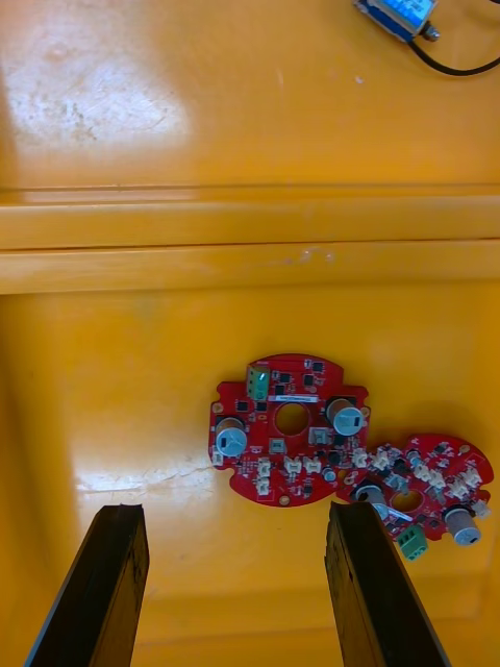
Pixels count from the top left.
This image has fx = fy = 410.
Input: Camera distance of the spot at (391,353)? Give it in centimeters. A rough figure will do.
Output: 23cm
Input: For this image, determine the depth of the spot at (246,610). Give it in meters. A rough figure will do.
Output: 0.29m
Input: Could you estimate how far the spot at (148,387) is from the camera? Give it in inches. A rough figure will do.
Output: 9in
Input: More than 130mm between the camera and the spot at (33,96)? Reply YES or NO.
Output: YES
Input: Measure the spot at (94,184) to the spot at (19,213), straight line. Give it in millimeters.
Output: 65mm
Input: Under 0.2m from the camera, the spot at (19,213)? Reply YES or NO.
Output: YES
